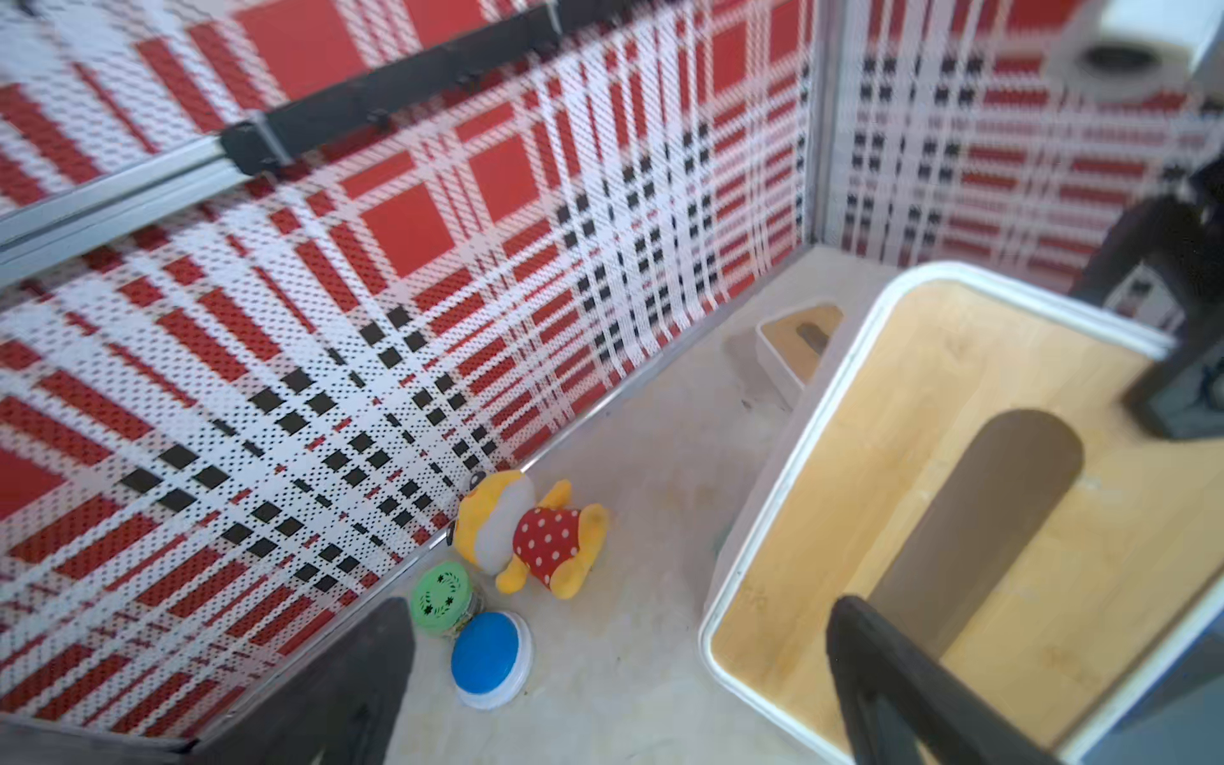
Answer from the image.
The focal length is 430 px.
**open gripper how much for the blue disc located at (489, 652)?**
84 millimeters.

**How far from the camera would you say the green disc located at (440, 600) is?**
482 millimeters.

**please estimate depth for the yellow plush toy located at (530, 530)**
496 millimeters.

